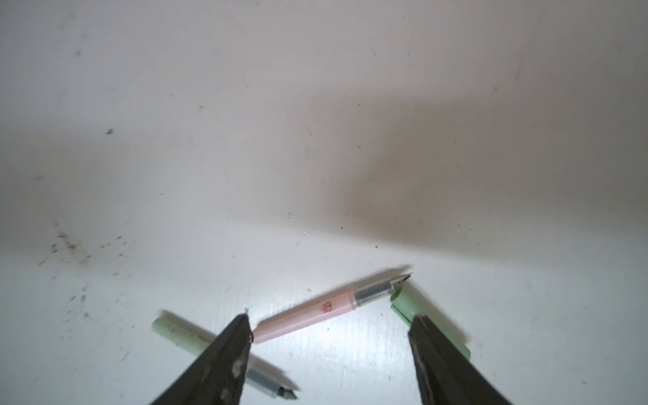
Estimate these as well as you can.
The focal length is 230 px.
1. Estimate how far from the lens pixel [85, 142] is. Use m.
0.203
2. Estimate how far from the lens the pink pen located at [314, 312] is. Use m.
0.171
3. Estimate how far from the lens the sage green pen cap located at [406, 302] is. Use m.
0.151
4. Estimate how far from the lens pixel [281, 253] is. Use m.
0.175
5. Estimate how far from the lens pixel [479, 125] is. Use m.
0.151
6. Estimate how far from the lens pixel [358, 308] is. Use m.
0.166
